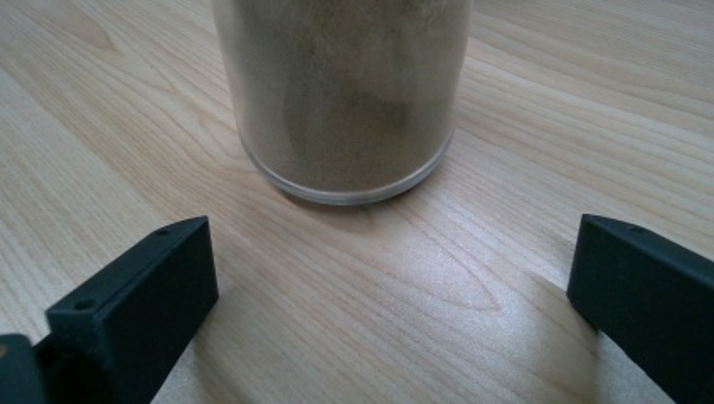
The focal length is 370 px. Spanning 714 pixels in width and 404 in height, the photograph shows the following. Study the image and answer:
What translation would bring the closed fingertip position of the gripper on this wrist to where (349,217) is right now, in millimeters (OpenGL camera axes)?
(-12, 0, -36)

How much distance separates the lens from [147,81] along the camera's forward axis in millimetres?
196

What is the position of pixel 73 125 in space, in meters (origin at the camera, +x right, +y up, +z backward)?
(-0.138, 0.037, -0.177)

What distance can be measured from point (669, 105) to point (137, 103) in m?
0.276

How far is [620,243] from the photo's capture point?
8.0 cm

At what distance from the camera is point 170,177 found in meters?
0.159

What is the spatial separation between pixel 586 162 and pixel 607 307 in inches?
4.07

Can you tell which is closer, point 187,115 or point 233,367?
point 233,367

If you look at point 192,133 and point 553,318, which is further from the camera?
point 192,133

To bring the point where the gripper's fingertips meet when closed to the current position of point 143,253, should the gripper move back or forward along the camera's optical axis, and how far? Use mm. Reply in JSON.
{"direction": "back", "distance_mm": 39}

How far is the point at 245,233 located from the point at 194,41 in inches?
5.50

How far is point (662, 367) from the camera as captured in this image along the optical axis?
7.2 cm

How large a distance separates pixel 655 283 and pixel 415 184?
8.6 centimetres

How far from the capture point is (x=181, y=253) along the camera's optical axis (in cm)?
7.8

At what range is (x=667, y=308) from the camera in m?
0.070

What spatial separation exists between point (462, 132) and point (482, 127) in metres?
0.012

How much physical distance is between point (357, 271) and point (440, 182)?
5.5cm

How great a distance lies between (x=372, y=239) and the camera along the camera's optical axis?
143mm

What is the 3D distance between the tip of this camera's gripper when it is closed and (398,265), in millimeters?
31

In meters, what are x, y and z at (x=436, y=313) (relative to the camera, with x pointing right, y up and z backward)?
(0.028, -0.039, -0.126)

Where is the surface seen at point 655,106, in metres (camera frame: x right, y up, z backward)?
(0.156, 0.050, -0.190)

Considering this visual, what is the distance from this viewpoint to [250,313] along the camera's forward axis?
0.412 ft

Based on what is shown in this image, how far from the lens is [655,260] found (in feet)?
0.236

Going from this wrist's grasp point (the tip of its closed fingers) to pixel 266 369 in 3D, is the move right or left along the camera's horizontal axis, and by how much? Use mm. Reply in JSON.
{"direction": "left", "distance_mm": 37}

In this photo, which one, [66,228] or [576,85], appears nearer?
[66,228]
